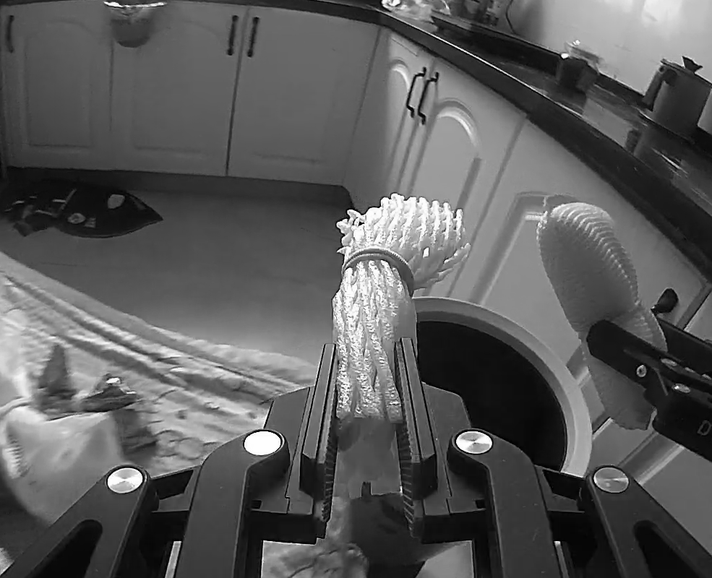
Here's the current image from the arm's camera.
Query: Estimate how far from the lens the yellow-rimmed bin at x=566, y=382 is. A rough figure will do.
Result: The depth is 17 inches.
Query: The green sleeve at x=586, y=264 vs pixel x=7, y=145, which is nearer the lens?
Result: It's the green sleeve at x=586, y=264.
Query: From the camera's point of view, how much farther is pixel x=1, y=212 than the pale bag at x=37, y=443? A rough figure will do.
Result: 38 inches behind.
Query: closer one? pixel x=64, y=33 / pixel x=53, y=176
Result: Pixel x=64, y=33 is nearer.
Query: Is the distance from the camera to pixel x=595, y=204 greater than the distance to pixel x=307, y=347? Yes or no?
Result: No
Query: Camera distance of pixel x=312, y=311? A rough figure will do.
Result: About 47 inches from the camera.
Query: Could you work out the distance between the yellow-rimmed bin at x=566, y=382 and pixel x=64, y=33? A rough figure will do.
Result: 59 inches
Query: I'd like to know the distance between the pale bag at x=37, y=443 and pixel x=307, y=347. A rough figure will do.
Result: Roughly 37 inches in a straight line.
